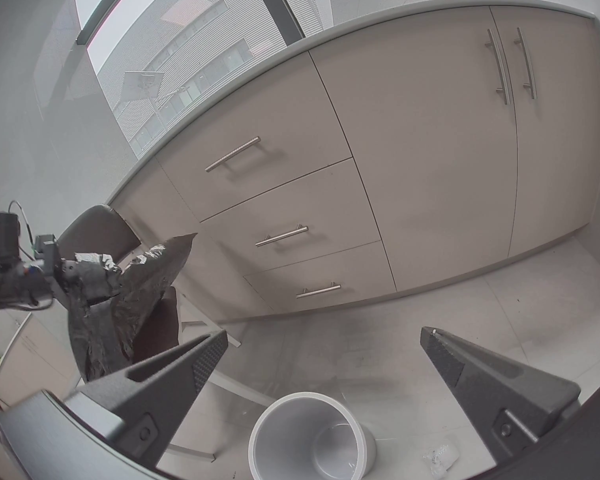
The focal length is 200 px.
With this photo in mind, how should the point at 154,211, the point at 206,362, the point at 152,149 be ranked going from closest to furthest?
the point at 206,362 < the point at 152,149 < the point at 154,211

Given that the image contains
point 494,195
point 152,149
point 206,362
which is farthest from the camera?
point 152,149

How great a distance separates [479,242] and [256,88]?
648mm

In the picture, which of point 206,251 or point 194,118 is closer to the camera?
point 194,118

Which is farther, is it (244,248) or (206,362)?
(244,248)

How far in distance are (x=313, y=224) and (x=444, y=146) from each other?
33.9cm

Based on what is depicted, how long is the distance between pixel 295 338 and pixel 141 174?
78.0cm

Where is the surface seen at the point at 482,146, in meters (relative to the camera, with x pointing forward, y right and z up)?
(0.296, 0.372, 0.190)

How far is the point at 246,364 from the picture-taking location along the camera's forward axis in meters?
0.775

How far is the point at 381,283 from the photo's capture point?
22.81 inches

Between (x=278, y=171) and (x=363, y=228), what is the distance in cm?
23.8

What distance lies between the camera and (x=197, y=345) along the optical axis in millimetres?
75

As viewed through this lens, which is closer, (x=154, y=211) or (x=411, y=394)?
(x=411, y=394)

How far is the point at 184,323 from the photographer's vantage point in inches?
46.41

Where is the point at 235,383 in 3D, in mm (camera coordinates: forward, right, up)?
(479, -179, -385)

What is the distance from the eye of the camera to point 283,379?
0.657m

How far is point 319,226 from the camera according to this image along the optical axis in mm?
495

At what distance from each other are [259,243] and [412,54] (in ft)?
1.729

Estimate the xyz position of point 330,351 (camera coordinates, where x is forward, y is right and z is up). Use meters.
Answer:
(0.663, 0.103, -0.393)

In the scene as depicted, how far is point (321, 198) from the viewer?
0.448 meters

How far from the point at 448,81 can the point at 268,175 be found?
0.409 meters

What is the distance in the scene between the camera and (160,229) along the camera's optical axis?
0.614 meters

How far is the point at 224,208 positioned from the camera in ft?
1.679
